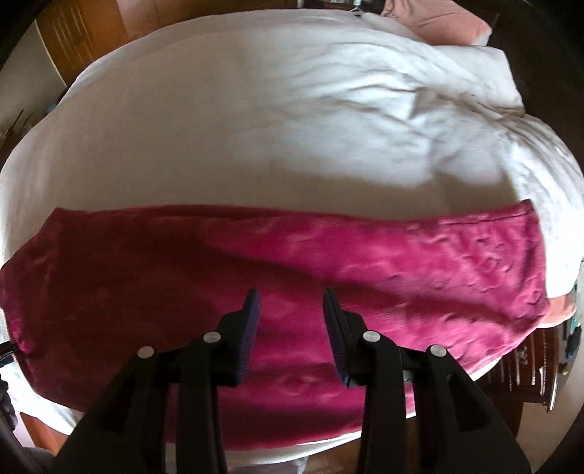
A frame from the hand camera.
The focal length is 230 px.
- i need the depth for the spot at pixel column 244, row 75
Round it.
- 24 centimeters
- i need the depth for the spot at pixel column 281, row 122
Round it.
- 22 centimeters
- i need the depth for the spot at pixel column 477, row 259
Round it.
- 17 centimeters
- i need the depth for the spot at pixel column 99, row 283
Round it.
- 15 centimeters
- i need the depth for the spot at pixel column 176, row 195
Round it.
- 19 centimeters
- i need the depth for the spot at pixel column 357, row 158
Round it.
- 21 centimeters
